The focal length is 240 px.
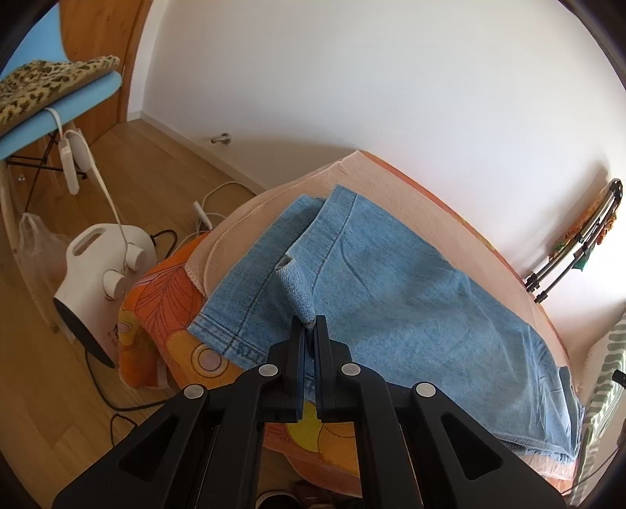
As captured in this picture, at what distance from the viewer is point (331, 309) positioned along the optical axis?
0.17 meters

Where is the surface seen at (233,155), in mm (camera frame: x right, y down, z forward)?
(-274, -370, 775)

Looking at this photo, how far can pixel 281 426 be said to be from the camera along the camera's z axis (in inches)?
4.40

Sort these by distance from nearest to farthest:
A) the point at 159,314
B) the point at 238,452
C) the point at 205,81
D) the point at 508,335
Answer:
1. the point at 238,452
2. the point at 159,314
3. the point at 508,335
4. the point at 205,81

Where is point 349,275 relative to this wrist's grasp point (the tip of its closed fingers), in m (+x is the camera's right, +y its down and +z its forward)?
(0.033, -0.021, 0.066)

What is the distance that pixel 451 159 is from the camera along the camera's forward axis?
47.8 centimetres

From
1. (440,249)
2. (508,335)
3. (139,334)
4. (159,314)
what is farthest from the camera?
(440,249)

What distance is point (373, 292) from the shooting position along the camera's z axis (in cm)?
19.6

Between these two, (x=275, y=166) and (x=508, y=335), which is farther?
(x=275, y=166)

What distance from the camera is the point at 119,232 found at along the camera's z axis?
10.55 inches

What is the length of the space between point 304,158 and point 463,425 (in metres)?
0.71

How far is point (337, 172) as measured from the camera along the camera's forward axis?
0.37 metres

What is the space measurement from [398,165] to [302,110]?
12.04 inches

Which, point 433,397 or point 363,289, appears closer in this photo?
point 433,397

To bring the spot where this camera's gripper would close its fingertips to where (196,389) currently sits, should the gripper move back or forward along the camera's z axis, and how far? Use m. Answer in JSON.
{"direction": "back", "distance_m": 0.068}

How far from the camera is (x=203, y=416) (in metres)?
0.06

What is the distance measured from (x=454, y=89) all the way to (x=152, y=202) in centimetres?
87.3

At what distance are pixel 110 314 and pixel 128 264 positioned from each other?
0.07m

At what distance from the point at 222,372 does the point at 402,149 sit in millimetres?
601

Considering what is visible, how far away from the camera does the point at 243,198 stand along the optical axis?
0.77 metres

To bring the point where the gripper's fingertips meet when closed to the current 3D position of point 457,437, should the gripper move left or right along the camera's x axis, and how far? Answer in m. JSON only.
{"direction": "right", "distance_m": 0.044}

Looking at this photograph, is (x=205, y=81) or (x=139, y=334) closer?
(x=139, y=334)

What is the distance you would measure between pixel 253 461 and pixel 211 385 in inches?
3.44

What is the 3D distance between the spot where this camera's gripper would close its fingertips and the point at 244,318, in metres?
0.04

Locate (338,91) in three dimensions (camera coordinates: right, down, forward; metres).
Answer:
(0.075, -0.435, 0.510)

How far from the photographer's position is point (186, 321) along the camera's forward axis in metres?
0.13

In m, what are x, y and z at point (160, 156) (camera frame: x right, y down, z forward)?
(-0.586, -0.402, 0.746)
